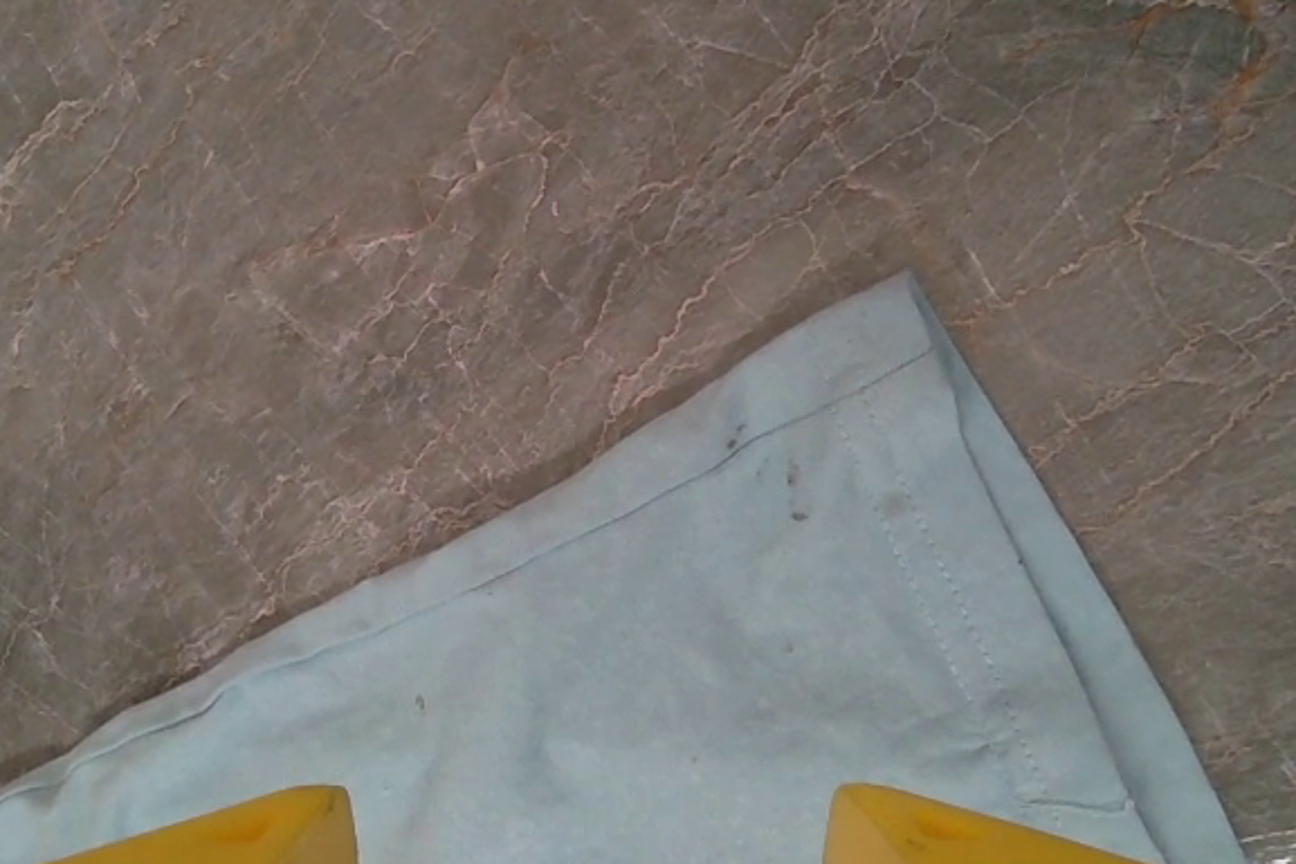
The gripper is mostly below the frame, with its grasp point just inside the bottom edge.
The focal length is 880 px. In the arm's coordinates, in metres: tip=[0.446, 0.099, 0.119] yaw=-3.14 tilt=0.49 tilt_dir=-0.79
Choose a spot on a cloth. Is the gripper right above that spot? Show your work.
Cloth: at (589, 717)
Spot straight below the gripper: (751, 613)
Error right in the image ≈ -0.036 m
Error up in the image ≈ -0.027 m
Image right, in the arm's axes = (cos(yaw), sin(yaw)) = (cos(-3.14), sin(-3.14)) = (-1.000, -0.002)
Image up, in the arm's axes = (-sin(yaw), cos(yaw)) = (0.002, -1.000)
Move = error right × image right + error up × image up = -0.036 × (-1.000, -0.002) + (-0.027) × (0.002, -1.000) = (0.036, 0.027) m
Goal = tip + move = (0.446, 0.099) + (0.036, 0.027) = (0.482, 0.126) m
Distance to move = √(0.036² + 0.027²) = 0.045 m
Lined up (within 0.02 m)? 0.045 ≥ 0.02, so no
